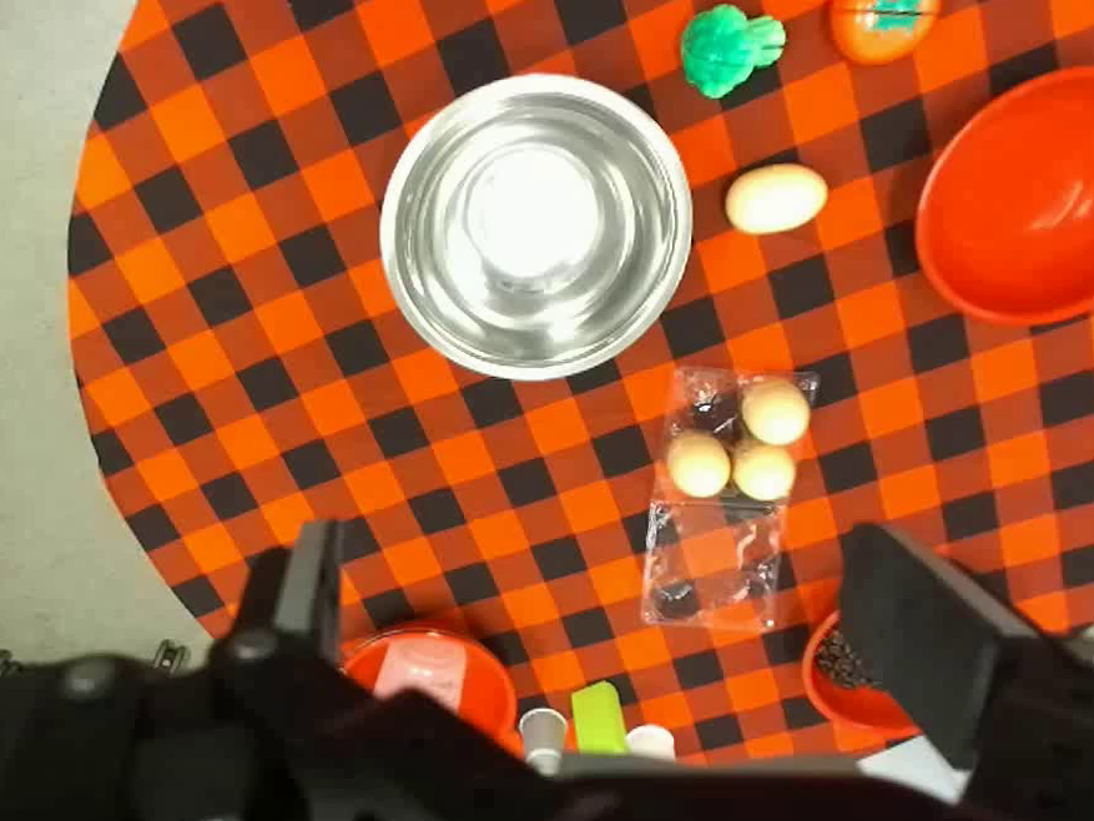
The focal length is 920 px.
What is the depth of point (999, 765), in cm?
8.9
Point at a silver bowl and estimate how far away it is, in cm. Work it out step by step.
Location: (535, 242)
Opposite edges: (378, 227), (691, 227)
Size in the image = 691 − 378 = 313 px
Actual size ≈ 20.3 cm
Depth = focal length × actual size ÷ size in the image = 920 × 20.3 ÷ 313 = 59.7 cm
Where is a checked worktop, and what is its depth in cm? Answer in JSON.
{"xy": [266, 373], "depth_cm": 74.1}
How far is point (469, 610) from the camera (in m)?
0.84
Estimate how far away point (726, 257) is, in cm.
66.7
